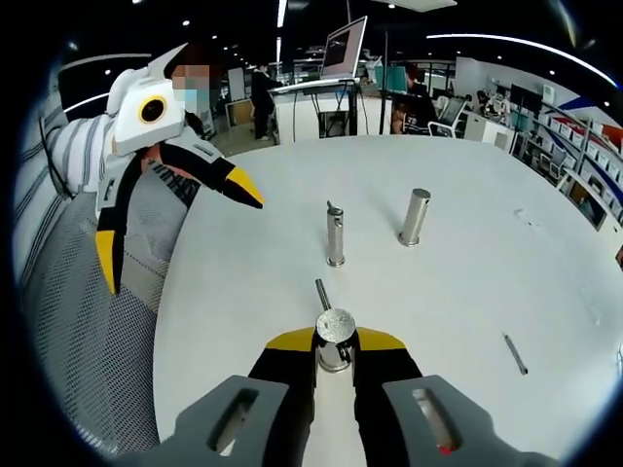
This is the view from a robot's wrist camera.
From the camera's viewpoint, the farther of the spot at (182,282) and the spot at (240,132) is the spot at (240,132).
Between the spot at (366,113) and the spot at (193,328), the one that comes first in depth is the spot at (193,328).
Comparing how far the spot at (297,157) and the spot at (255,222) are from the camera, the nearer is the spot at (255,222).
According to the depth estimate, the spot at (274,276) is 20.1 cm from the camera.
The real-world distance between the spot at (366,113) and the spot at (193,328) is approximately 207.3 cm.
